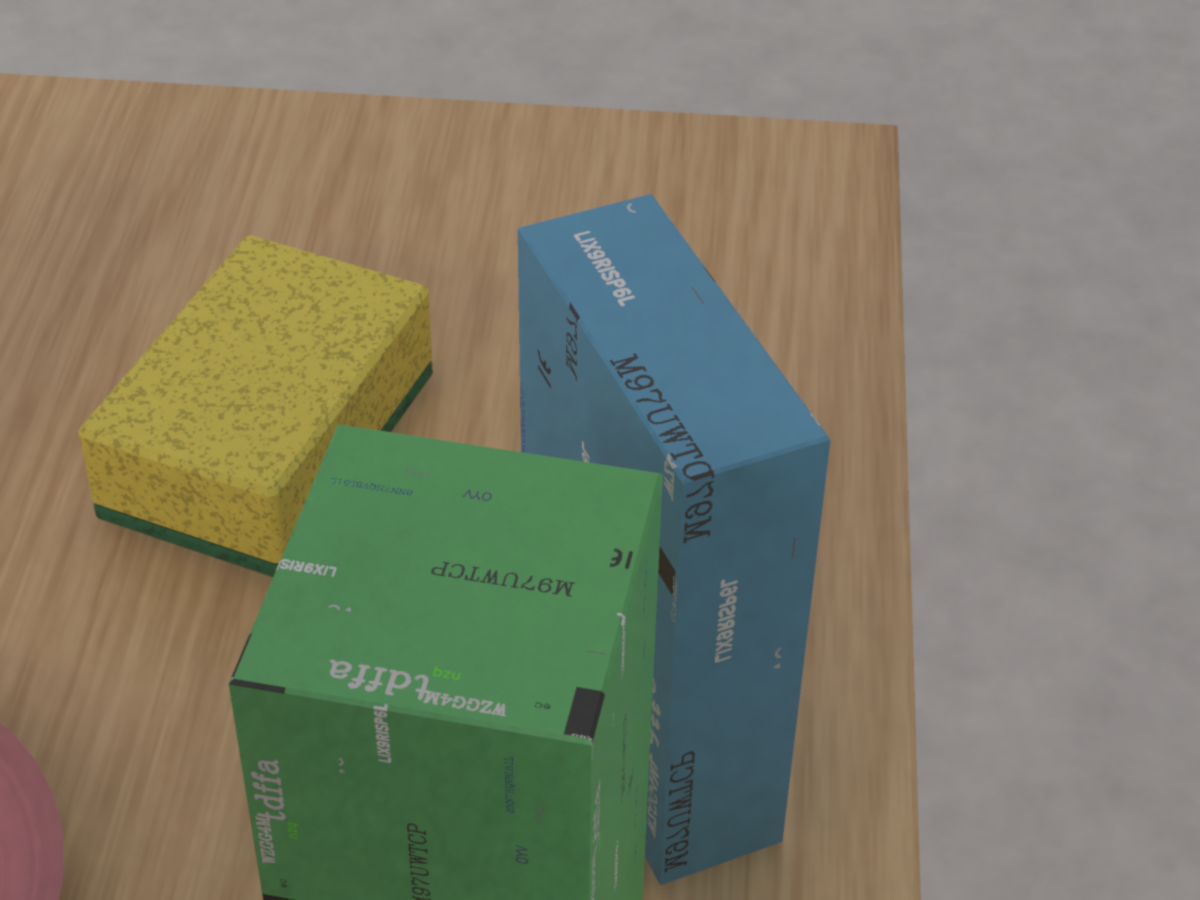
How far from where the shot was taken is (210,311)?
2.339ft

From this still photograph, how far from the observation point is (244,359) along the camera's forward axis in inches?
27.42

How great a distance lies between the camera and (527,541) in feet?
1.442

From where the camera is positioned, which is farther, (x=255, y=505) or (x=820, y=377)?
(x=820, y=377)

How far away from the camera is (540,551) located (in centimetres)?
43.7

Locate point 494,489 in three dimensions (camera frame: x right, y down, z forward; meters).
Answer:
(-0.021, 0.008, 0.450)

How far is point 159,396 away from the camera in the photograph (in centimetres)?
68.4

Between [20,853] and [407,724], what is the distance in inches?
8.79

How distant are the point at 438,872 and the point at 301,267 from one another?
0.329 metres

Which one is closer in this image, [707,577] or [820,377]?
[707,577]

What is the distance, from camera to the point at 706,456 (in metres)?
0.499

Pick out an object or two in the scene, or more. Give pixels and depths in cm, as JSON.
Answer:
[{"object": "box", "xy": [729, 505], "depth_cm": 50.6}]

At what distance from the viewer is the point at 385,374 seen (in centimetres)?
70.9

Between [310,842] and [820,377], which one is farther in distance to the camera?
[820,377]

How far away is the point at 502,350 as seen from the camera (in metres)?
0.760

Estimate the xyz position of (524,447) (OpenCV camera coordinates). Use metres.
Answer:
(-0.021, -0.001, 0.609)

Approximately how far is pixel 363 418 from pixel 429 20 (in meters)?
1.655

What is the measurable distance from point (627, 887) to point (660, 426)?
0.354 feet
